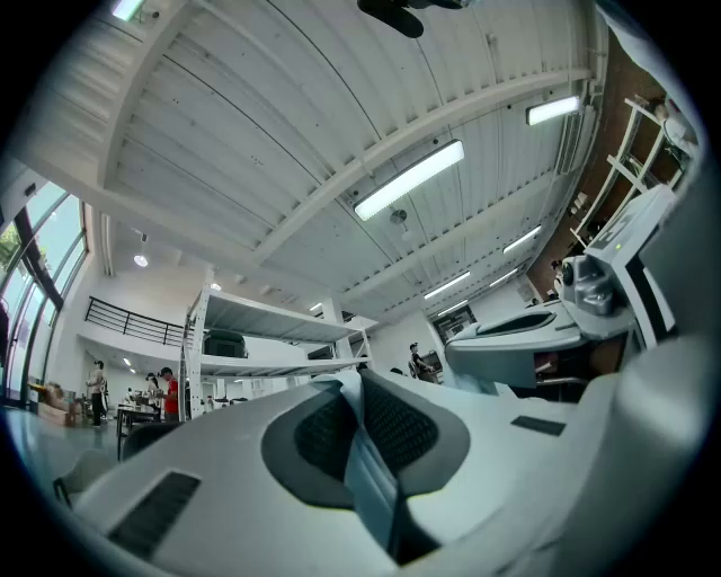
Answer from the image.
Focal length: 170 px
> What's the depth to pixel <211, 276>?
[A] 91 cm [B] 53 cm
[A] 91 cm
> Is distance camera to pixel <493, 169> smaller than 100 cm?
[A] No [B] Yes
[A] No
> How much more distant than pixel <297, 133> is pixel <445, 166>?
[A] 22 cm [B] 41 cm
[A] 22 cm
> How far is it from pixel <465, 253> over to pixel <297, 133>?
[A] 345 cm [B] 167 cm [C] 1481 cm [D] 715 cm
[A] 345 cm
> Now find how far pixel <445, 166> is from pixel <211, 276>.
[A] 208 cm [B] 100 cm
[A] 208 cm
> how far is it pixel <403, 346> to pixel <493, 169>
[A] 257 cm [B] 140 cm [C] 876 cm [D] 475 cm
[D] 475 cm
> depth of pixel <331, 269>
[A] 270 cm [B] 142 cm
[A] 270 cm
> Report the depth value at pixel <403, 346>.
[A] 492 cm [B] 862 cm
[A] 492 cm
